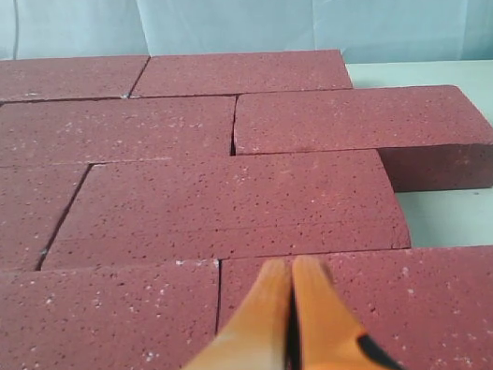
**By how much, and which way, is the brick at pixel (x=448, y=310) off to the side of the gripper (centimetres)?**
right: 8.6cm

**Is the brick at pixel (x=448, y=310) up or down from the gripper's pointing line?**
down

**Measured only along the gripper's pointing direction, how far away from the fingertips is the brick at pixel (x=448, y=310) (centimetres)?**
approx. 11.1cm

